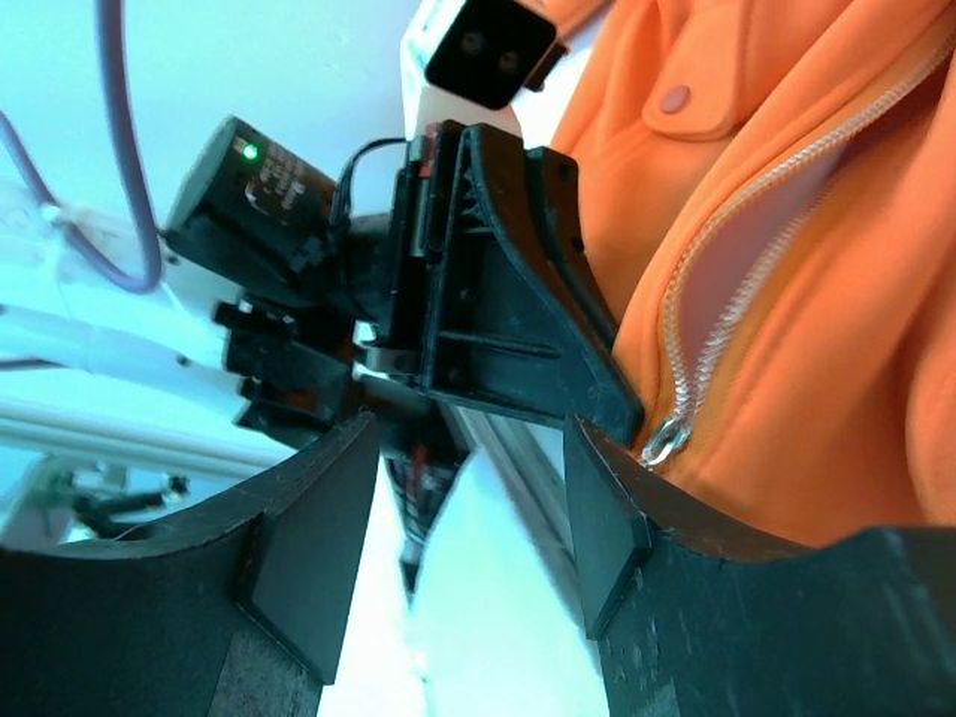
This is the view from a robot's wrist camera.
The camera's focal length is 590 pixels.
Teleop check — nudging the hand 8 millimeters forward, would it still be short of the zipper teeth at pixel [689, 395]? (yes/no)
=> Yes
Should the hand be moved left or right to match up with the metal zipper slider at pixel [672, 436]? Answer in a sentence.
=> To bring the tool in line with the metal zipper slider at pixel [672, 436], nudge it right.
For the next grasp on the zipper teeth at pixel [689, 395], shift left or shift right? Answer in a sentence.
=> From the hand's current position, the zipper teeth at pixel [689, 395] is to the right.
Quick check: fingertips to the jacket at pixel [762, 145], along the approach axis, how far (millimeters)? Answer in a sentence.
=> The remaining forward travel before the fingers are even with the jacket at pixel [762, 145] is 68 millimeters.
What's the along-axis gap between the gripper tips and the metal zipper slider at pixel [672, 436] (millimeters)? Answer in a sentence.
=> The forward distance from the fingertips along the tool axis to the metal zipper slider at pixel [672, 436] is 9 millimeters.
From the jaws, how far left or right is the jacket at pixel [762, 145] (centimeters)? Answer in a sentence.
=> Taken left-right from the claw, the jacket at pixel [762, 145] is located 8 centimeters right.
